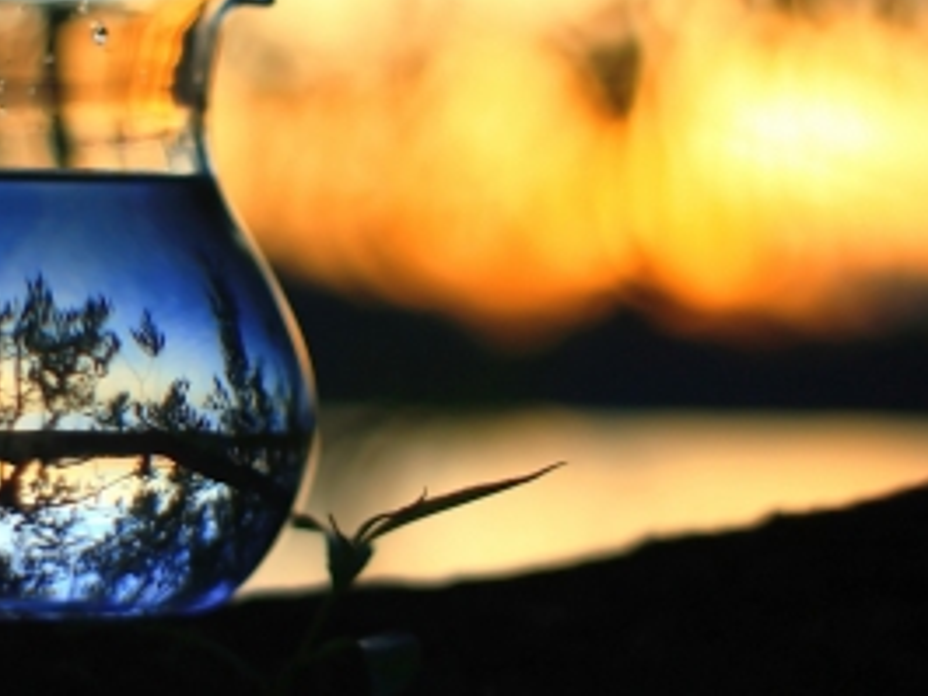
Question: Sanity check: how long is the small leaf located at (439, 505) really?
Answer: About 2.0 in.

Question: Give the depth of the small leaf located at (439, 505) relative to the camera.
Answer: About 29.1 in.

